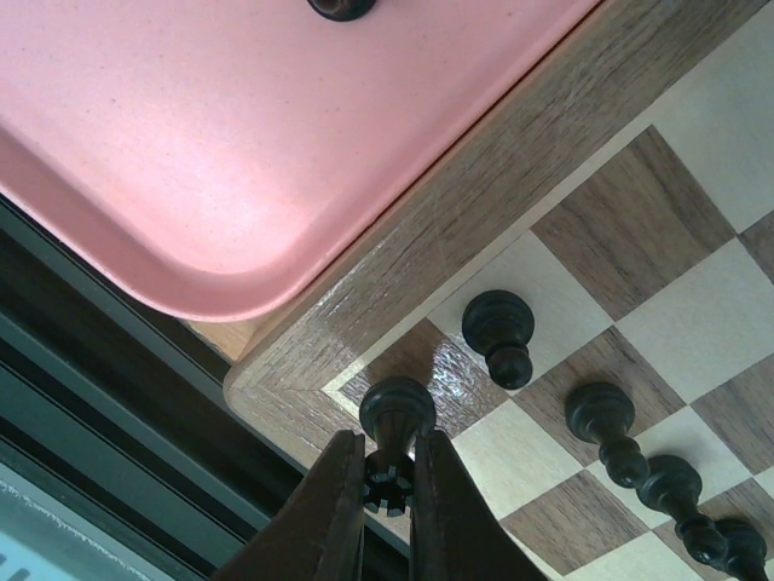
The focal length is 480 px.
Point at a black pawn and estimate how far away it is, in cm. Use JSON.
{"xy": [598, 410], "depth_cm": 10.8}
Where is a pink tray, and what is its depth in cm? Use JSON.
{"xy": [208, 145], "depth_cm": 11.8}
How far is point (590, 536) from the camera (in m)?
0.134
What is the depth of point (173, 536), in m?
0.181
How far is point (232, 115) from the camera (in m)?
0.115
